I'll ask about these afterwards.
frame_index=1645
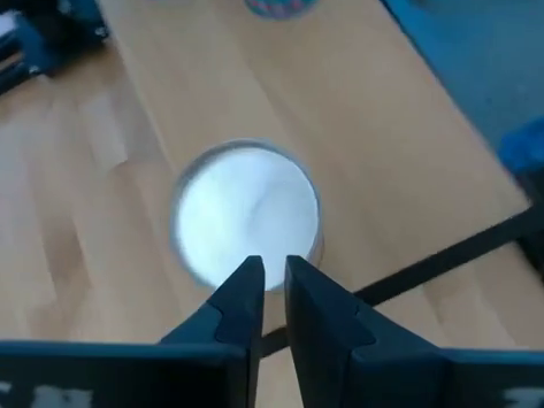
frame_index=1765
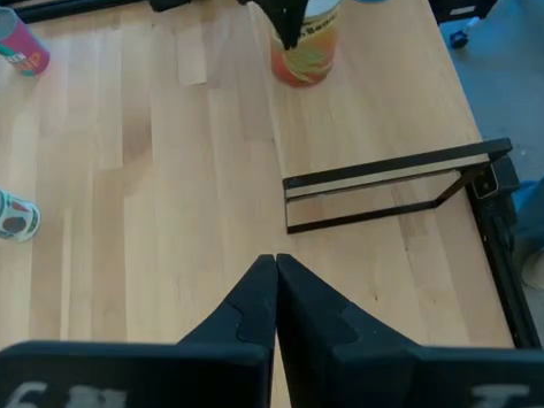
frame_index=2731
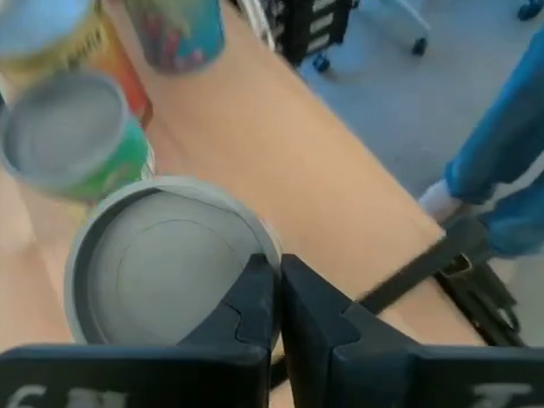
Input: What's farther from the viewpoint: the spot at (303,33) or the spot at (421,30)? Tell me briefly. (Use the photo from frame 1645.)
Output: The spot at (421,30) is more distant.
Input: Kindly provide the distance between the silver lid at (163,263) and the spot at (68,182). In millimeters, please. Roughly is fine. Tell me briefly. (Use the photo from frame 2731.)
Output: Around 76 millimeters.
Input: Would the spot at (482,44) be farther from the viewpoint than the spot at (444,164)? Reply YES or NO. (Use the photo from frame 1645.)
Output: YES.
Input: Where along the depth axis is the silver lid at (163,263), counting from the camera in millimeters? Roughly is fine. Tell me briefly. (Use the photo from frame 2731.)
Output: The depth is 114 millimeters.
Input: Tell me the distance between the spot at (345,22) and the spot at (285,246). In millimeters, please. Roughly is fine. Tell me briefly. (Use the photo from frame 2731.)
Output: Close to 565 millimeters.
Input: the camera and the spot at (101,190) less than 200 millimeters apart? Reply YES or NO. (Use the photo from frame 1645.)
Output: NO.
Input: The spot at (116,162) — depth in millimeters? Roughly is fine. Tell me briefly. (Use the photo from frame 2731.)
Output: Approximately 168 millimeters.
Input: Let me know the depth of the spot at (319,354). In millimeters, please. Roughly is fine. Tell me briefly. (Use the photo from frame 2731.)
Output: 66 millimeters from the camera.
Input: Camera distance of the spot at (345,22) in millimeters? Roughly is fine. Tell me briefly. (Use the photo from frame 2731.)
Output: About 664 millimeters from the camera.
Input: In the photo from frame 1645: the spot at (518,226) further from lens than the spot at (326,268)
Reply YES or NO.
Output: NO.
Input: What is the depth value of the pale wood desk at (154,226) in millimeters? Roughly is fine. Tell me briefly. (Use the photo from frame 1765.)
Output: Estimated at 521 millimeters.
